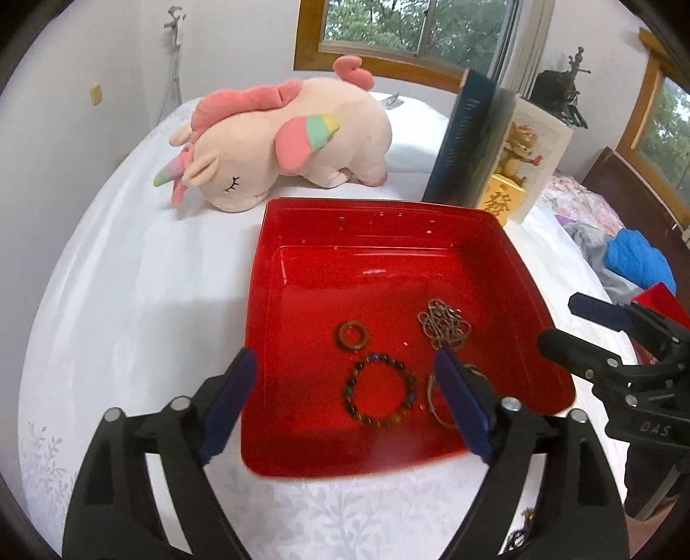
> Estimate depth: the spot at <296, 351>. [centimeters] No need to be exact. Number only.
22
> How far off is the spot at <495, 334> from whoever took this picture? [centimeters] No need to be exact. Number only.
25
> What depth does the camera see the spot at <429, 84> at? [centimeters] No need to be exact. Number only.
139
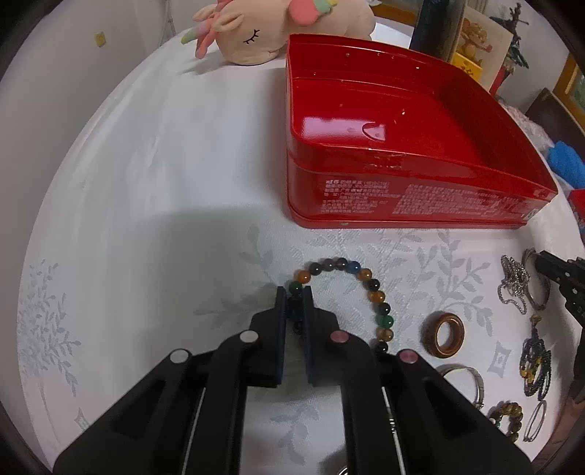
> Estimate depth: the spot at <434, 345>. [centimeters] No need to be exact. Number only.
11
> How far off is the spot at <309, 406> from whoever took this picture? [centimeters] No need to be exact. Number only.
10
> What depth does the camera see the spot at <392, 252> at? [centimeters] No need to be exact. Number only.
14
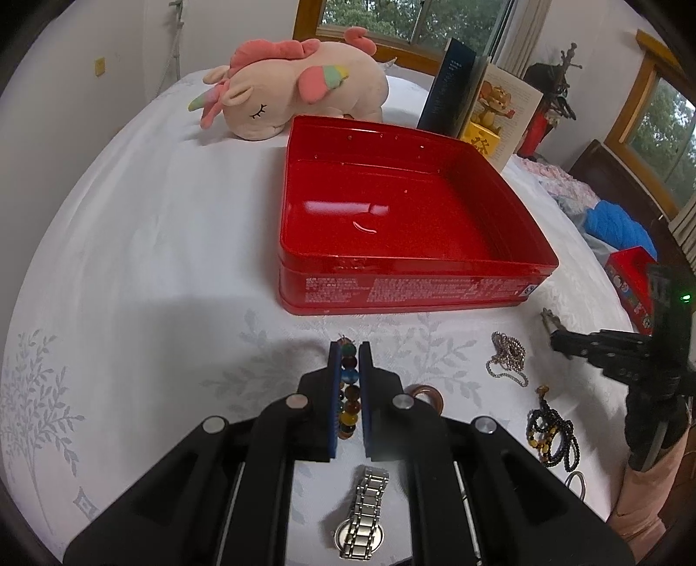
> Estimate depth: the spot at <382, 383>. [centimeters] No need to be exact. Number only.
9
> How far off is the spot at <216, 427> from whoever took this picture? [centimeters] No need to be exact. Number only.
6
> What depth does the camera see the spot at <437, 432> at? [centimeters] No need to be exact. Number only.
6
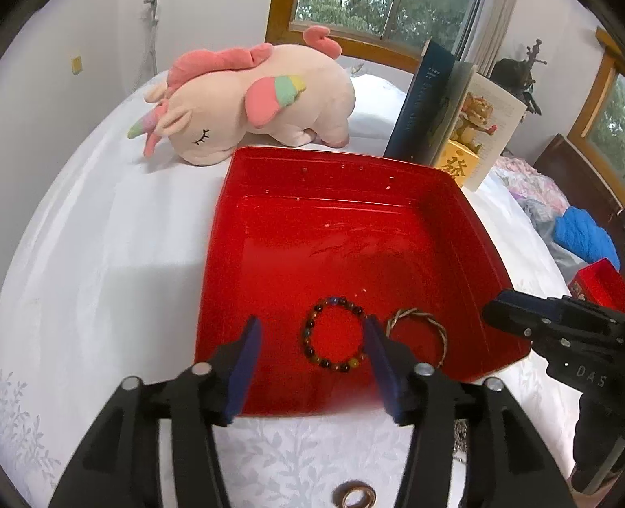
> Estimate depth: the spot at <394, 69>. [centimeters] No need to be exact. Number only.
141
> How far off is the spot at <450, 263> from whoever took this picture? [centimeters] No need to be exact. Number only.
26
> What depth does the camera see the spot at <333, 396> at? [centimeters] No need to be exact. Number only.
17
